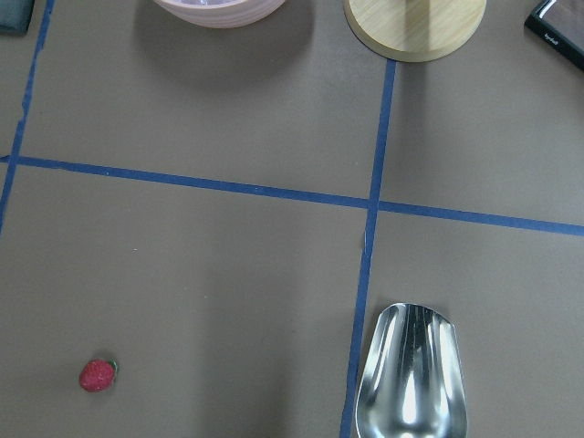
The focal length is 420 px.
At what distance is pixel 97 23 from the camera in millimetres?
483

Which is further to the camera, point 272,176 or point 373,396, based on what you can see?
point 272,176

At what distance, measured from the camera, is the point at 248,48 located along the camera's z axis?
46.5 cm

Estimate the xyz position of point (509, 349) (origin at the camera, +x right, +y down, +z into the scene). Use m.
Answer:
(0.209, 0.127, 0.407)

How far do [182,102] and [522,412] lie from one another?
465mm

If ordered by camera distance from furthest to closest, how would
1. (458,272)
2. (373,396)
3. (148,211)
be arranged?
(148,211), (458,272), (373,396)

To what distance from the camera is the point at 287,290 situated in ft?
1.411

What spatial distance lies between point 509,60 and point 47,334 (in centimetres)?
56.5

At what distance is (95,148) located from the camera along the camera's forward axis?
0.465m

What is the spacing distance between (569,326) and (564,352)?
2.6 cm

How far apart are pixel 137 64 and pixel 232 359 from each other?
33.8 cm

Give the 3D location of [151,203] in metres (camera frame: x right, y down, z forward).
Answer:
(-0.152, -0.015, 0.452)

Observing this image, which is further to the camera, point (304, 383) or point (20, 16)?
point (20, 16)

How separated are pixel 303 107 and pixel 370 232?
15.1 cm

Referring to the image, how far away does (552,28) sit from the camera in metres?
0.429

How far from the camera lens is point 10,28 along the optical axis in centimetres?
48.0

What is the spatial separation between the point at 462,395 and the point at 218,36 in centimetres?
44.5

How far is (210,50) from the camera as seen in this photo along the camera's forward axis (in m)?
0.468

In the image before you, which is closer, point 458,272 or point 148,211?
point 458,272

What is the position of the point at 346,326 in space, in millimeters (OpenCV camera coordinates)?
(53, 109, 421)

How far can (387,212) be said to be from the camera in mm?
432

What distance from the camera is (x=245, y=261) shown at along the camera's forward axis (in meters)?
0.437

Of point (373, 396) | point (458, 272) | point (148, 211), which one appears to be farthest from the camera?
point (148, 211)
